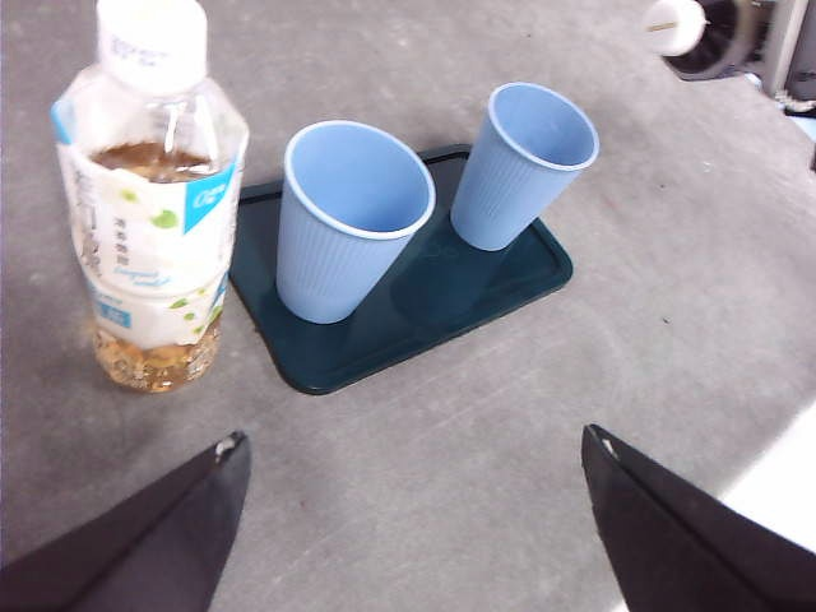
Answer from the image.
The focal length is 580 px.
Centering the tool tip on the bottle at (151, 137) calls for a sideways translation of 8.9 cm left.
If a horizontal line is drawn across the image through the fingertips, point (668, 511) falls below it.
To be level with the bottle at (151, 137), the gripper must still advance 9.4 cm.
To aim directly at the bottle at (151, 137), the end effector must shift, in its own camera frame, up.
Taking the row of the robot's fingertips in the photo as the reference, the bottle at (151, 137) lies above it.
